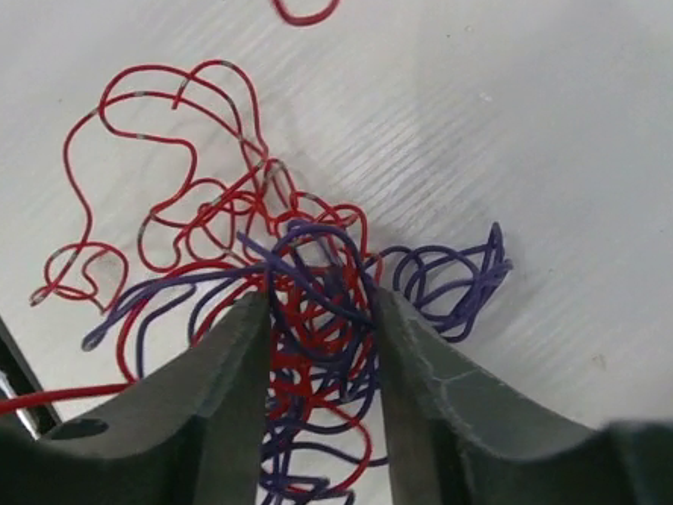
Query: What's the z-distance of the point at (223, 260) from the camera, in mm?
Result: 211 mm
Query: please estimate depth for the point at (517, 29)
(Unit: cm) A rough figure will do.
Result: 19 cm
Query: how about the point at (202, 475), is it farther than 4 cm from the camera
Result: yes
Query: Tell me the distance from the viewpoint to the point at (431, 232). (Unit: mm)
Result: 195 mm
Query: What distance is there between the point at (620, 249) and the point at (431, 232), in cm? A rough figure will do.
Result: 5 cm
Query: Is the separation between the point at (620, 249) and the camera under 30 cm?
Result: yes
